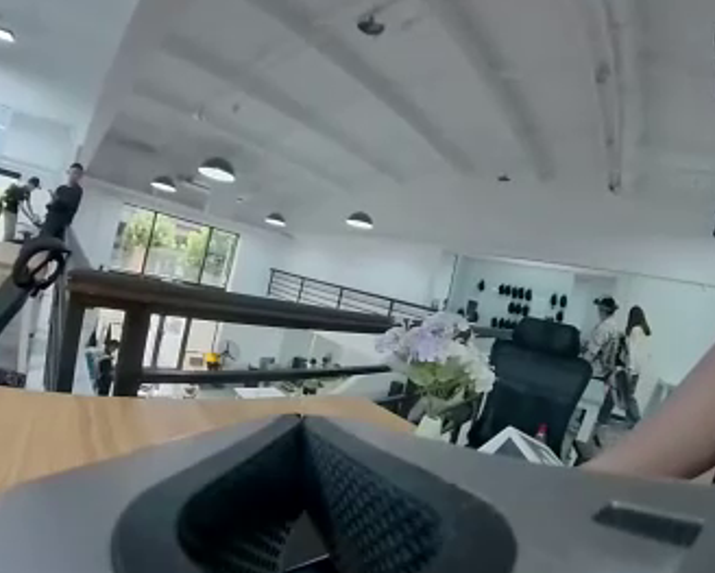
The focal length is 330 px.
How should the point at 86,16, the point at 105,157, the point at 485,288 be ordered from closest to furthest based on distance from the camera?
the point at 86,16
the point at 105,157
the point at 485,288

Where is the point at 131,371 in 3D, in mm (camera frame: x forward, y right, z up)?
(682, -541, -222)

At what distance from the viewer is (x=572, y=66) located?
2632 millimetres

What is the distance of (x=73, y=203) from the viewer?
2.90 metres

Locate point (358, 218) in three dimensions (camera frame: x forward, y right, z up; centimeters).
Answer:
(620.3, 3.7, 128.7)

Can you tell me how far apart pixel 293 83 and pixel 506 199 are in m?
4.19

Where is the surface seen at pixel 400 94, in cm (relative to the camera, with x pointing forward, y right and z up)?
(398.9, 63.3, 253.6)

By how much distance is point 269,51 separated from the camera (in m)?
3.25

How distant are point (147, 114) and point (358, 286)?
17.267 ft

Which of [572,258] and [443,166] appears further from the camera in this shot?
[443,166]

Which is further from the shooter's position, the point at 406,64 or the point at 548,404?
the point at 406,64

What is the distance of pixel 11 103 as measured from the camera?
2.51 meters

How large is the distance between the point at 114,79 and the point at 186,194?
15.009ft

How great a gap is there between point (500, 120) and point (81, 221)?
709.6 cm

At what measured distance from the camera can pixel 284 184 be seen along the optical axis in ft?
21.95

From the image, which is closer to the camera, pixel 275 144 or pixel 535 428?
pixel 535 428

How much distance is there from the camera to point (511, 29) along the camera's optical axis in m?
2.44

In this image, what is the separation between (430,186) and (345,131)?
7.172ft

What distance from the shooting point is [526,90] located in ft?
10.83

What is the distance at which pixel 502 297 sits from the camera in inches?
261.78

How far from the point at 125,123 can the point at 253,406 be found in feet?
20.63

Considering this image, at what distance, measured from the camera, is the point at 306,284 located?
7.22 metres

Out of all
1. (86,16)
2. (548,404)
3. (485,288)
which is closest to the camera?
(548,404)
